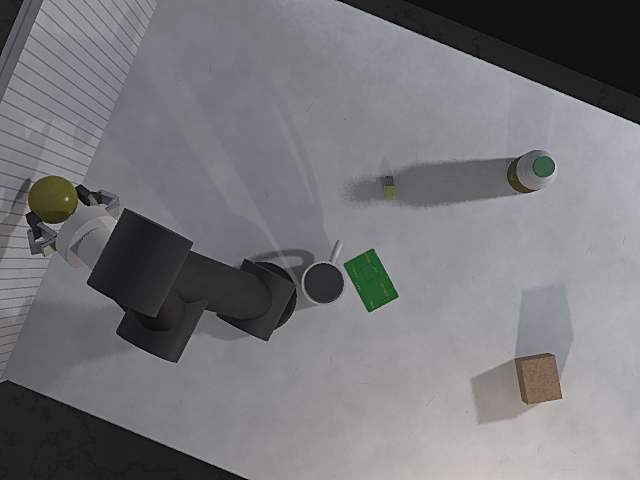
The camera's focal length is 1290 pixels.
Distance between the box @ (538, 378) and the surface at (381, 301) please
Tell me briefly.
They're about 0.27 metres apart.

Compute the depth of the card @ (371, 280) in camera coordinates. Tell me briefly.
I'd say 2.00 metres.

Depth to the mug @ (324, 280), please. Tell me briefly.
About 2.00 metres.

